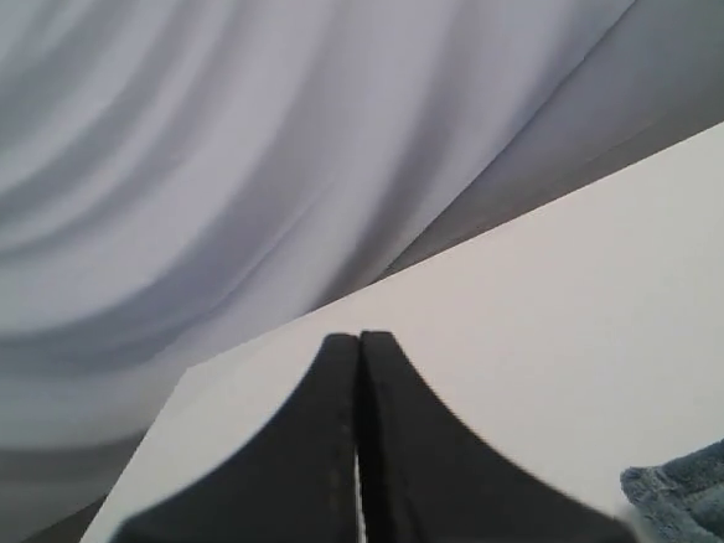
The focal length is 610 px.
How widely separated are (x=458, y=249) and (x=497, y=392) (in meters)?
0.26

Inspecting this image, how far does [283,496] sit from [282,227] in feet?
3.74

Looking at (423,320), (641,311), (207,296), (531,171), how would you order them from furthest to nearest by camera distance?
(207,296) > (531,171) > (423,320) > (641,311)

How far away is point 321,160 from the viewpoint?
1099 millimetres

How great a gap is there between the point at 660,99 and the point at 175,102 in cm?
82.8

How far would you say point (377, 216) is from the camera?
1.13 metres

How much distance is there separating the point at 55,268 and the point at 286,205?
1.727 ft

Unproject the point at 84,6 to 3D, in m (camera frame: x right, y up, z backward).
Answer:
(-0.467, 0.446, -1.009)

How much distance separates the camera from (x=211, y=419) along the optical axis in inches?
26.88

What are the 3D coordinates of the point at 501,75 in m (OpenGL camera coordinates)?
(0.229, 0.323, -0.995)

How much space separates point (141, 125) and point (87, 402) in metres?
0.68

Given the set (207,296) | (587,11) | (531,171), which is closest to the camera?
(587,11)

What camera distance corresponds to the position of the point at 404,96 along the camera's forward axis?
101.9 cm

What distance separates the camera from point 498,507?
0.06 m

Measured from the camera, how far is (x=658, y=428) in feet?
1.18

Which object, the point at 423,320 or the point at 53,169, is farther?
the point at 53,169

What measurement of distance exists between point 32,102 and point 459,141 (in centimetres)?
77.8

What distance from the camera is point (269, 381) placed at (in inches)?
26.91

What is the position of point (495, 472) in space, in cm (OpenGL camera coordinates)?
(1.5, -2.2, -7.0)

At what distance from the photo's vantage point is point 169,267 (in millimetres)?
1216

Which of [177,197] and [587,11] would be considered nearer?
[587,11]

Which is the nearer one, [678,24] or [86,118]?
[678,24]

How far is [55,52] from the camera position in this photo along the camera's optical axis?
1052 millimetres
